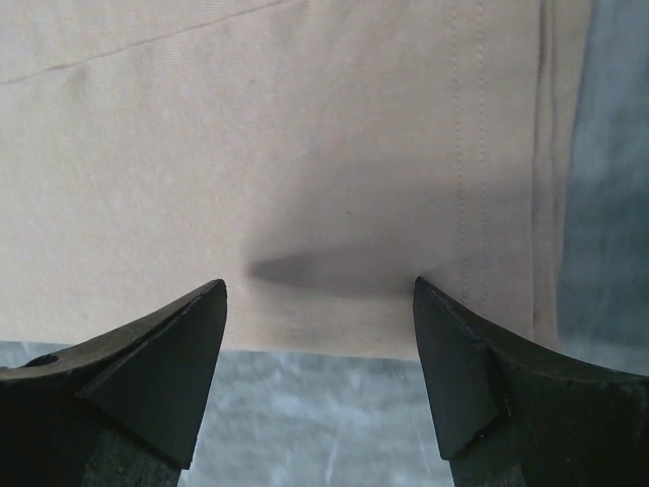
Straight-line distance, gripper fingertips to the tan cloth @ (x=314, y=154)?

Estimated at 2 in.

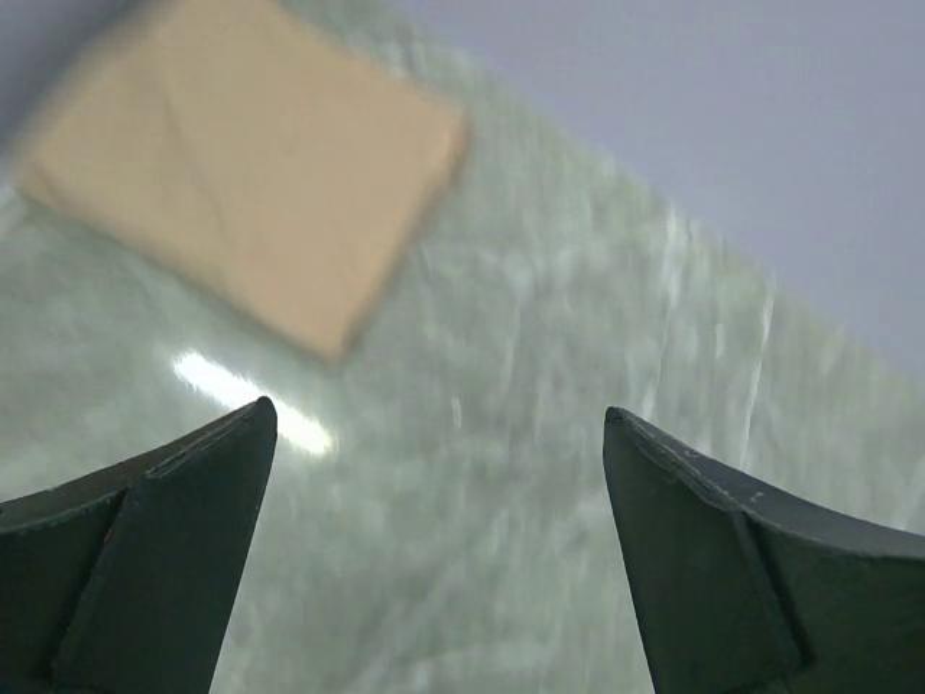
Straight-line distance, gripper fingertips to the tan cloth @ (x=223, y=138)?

Estimated at 14 in.

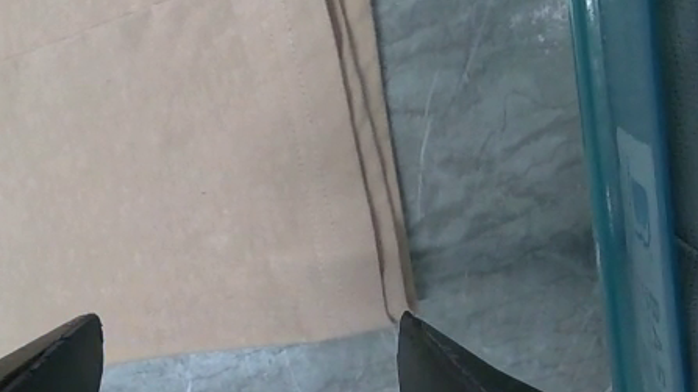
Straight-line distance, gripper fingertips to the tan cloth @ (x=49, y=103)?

Estimated at 6 in.

